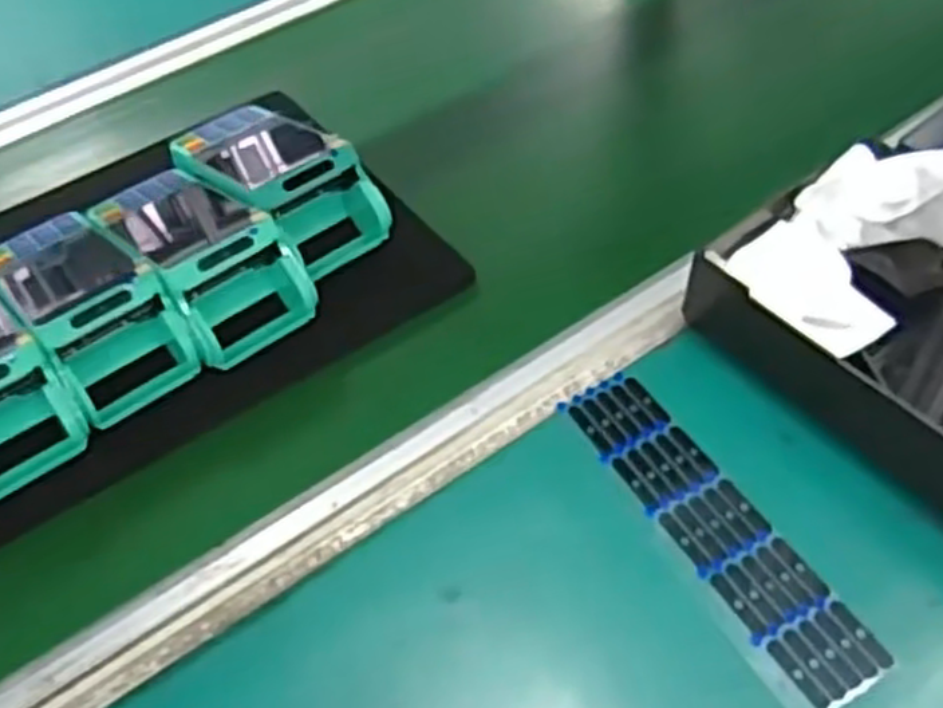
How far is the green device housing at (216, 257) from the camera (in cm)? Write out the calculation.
Edge pixels: (151, 177), (279, 340)
Actual size ≈ 13.0 cm
Size in the image = √((279 − 151)² + (340 − 177)²) = 207 px
Focal length ≈ 980 px
Distance from the camera = focal length × actual size ÷ size in the image = 980 × 13.0 ÷ 207 = 61.5 cm
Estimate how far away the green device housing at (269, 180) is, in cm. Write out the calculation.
Edge pixels: (216, 117), (376, 248)
Actual size ≈ 13.8 cm
Size in the image = √((376 − 216)² + (248 − 117)²) = 207 px
Distance from the camera = focal length × actual size ÷ size in the image = 980 × 13.8 ÷ 207 = 65.3 cm
